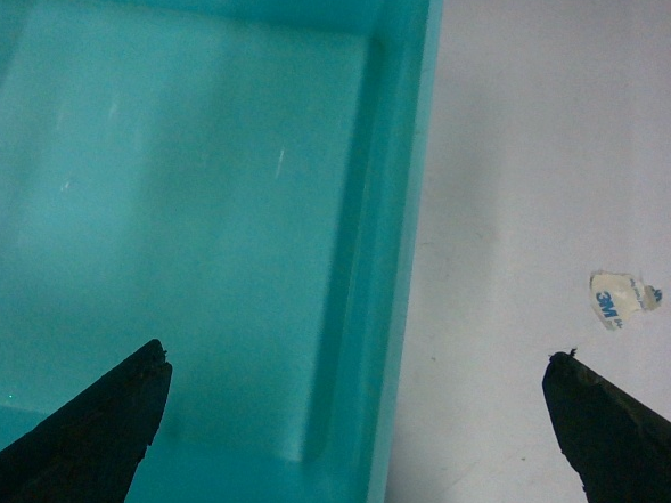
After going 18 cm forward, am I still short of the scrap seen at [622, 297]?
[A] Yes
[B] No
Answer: [B]
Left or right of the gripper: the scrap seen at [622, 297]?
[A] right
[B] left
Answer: [A]
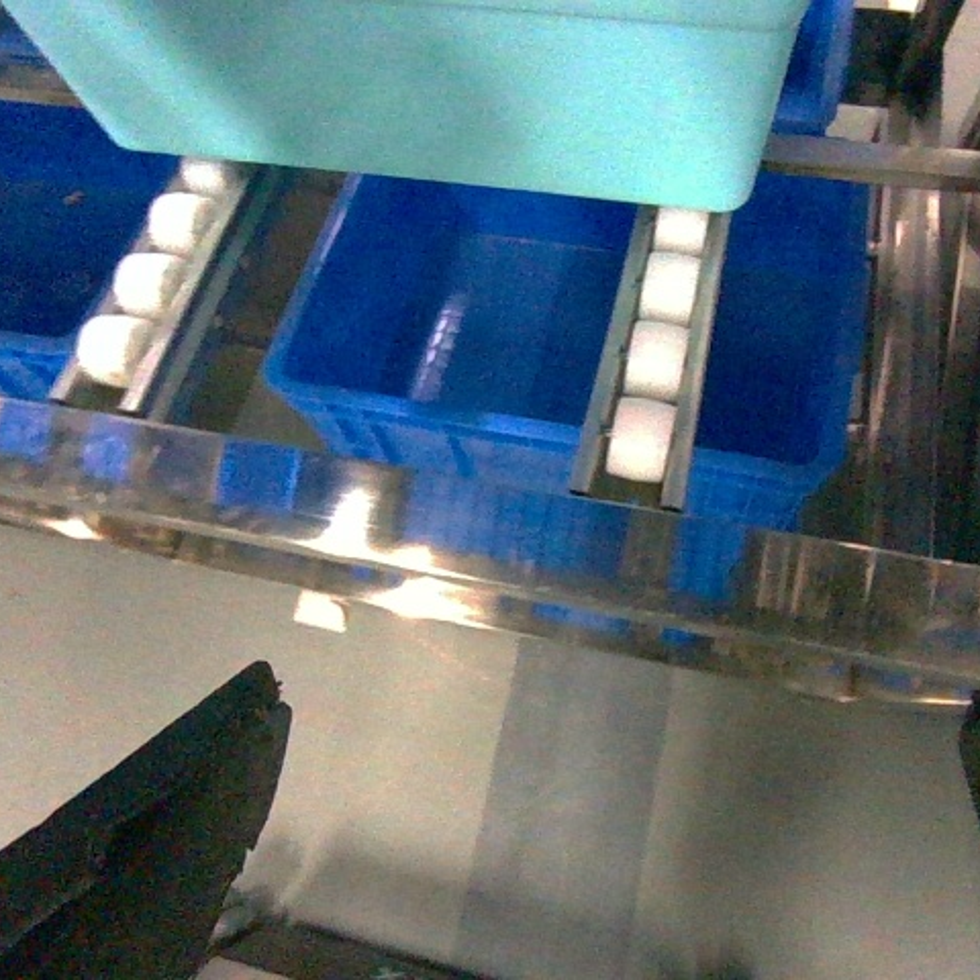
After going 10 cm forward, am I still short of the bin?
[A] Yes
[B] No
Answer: [A]
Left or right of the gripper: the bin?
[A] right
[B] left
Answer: [B]
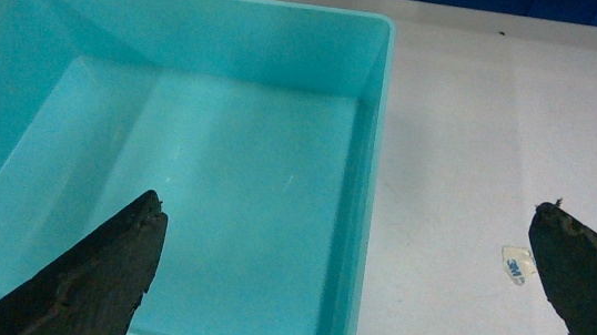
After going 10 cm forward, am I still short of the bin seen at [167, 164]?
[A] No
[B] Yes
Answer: [B]
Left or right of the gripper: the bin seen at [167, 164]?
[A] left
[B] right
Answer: [A]
